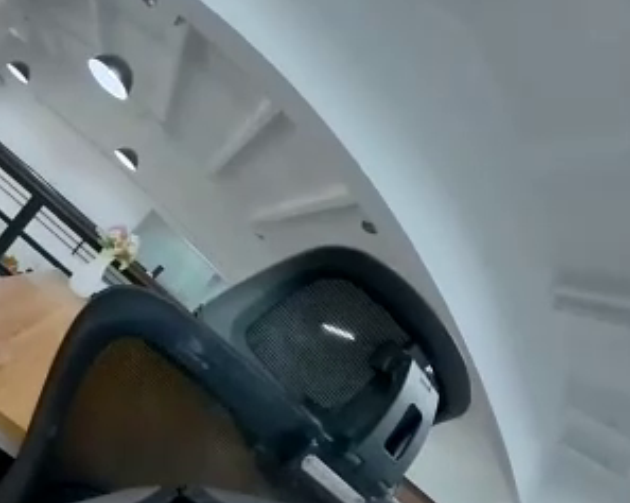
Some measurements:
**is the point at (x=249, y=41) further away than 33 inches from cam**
yes

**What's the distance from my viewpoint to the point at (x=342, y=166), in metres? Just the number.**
1.898

